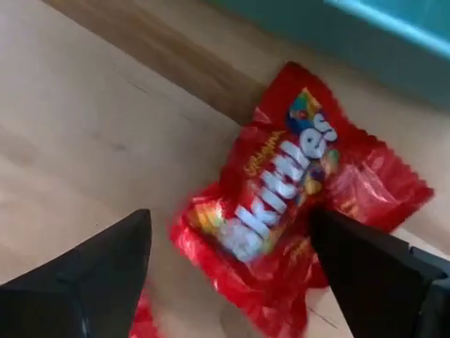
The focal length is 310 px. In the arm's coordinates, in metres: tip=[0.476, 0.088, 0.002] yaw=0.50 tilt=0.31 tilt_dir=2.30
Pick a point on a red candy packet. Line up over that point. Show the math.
Red candy packet: at (307, 162)
Spot straight below the gripper: (237, 220)
Error right in the picture ~ 0.020 m
Error up in the picture ~ 0.021 m
Picture right, in the arm's axes = (cos(yaw), sin(yaw)) = (cos(0.50), sin(0.50)) = (0.878, 0.479)
Picture up, in the arm's axes = (-sin(yaw), cos(yaw)) = (-0.479, 0.878)
Move = error right * picture right + error up * picture up = 0.020 * (0.878, 0.479) + 0.021 * (-0.479, 0.878) = (0.008, 0.028) m
Target = tip + move = (0.476, 0.088) + (0.008, 0.028) = (0.484, 0.116) m
Length of the move = sqrt(0.008**2 + 0.028**2) = 0.029 m
Lined up to begin with (within 0.02 m)? 0.029 >= 0.02, so no
